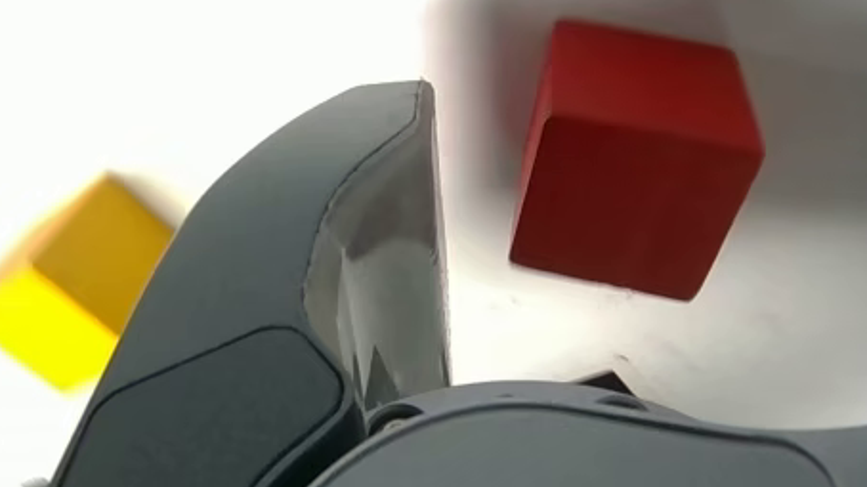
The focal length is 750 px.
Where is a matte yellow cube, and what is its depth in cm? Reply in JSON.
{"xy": [58, 300], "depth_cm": 19.1}
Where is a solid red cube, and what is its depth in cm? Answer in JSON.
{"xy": [644, 155], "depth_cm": 13.6}
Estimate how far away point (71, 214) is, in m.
0.20
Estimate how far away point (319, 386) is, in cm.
6.8
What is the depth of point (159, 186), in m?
0.22
